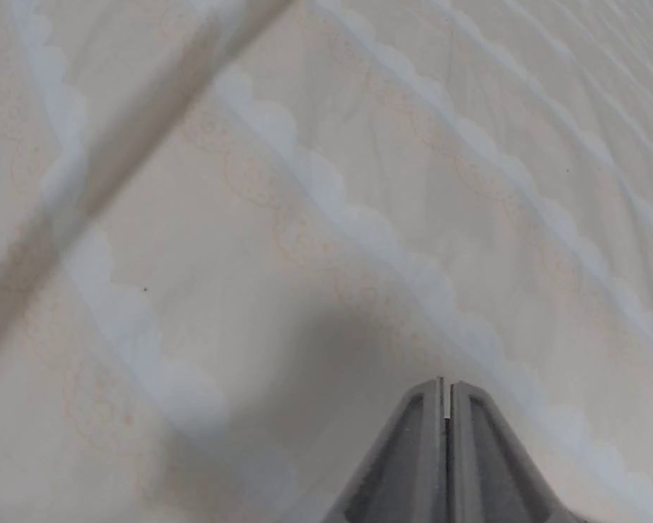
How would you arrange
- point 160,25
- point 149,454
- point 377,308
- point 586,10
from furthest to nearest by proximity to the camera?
1. point 586,10
2. point 160,25
3. point 377,308
4. point 149,454

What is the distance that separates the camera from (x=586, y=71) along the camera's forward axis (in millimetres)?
208

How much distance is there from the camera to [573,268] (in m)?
0.15

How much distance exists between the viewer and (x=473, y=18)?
195 millimetres

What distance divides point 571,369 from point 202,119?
17.7cm

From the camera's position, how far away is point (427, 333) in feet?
0.41

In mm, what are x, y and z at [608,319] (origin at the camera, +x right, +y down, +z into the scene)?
(129, 33, 141)

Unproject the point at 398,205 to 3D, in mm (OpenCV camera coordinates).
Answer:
(27, -21, 138)

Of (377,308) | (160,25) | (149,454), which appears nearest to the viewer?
(149,454)

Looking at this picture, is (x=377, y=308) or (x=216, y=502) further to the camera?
(x=377, y=308)

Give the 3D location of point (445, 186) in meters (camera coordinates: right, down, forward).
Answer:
(0.048, -0.031, 0.145)

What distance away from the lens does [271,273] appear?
0.12m

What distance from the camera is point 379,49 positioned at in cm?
16.5

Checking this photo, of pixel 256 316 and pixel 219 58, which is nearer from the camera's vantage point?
pixel 256 316

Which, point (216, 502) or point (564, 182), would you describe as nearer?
point (216, 502)

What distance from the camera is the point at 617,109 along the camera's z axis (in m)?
0.20

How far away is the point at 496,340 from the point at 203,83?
0.495 feet

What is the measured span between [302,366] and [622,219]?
0.619 ft

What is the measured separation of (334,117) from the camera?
146mm

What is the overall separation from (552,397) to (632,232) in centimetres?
11.7

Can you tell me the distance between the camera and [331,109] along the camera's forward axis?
147 millimetres

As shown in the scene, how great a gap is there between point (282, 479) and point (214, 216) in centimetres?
8.2

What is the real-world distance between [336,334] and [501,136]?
127 millimetres
